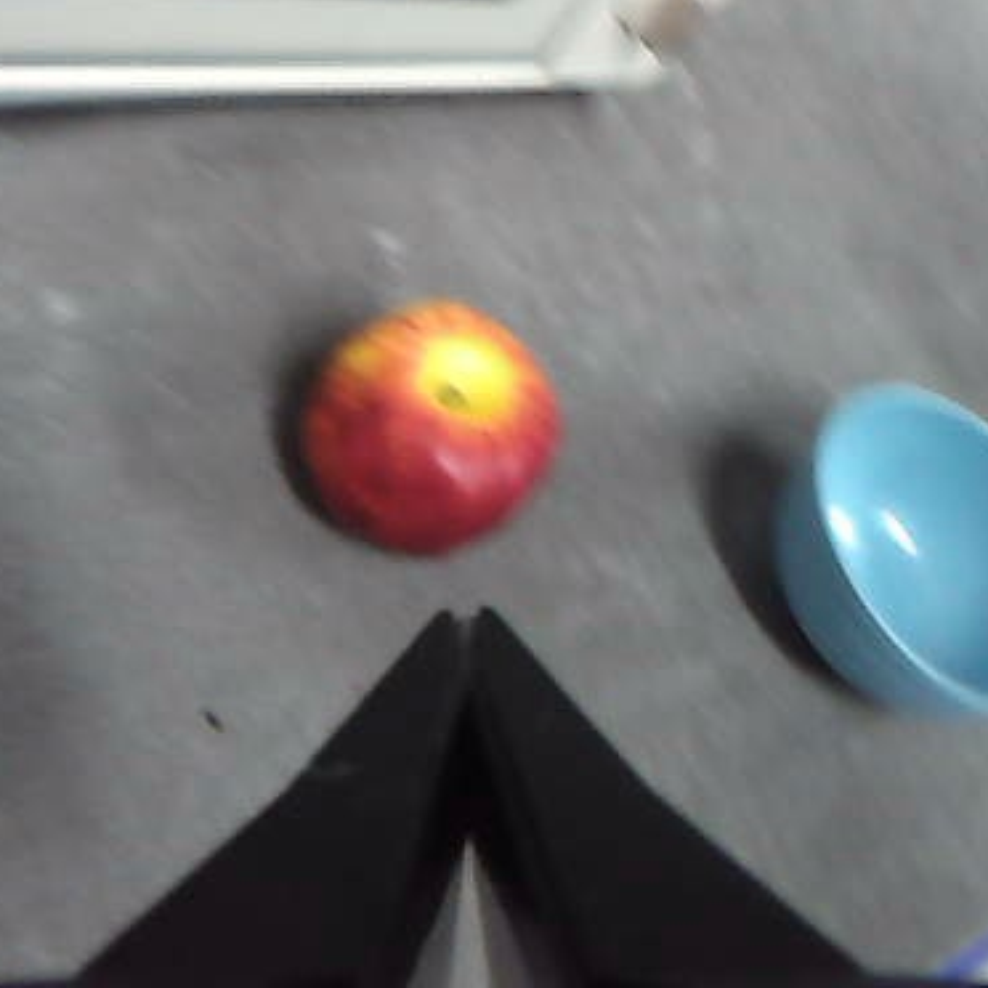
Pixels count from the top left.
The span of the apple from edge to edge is 8 cm.
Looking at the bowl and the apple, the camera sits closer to the apple.
